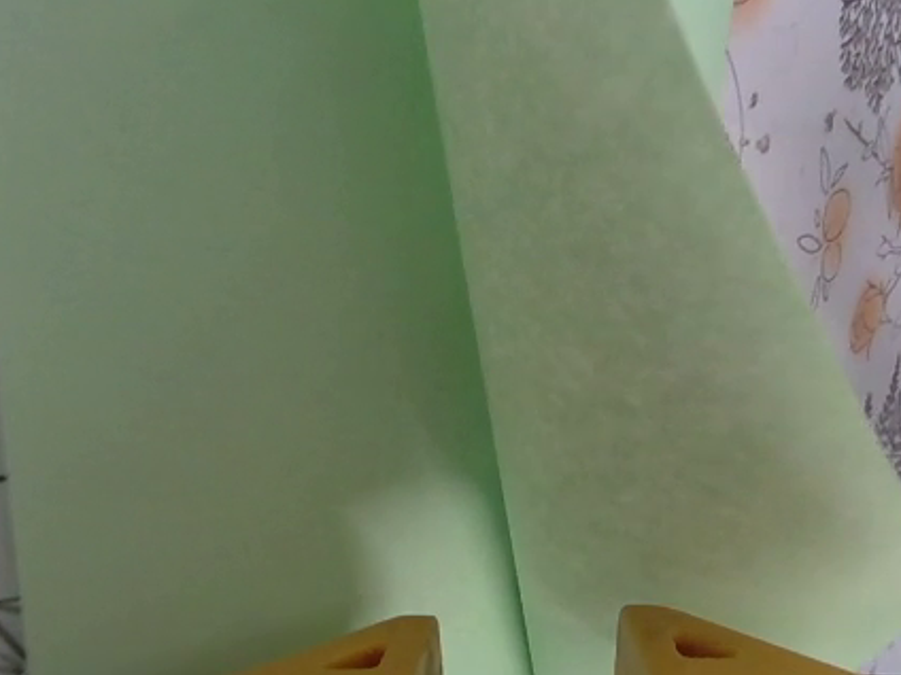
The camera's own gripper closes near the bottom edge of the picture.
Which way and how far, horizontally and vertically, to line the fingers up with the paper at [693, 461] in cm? 1.9 centimeters to the right, 1.8 centimeters up.
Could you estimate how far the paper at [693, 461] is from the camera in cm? 9.6 centimeters.
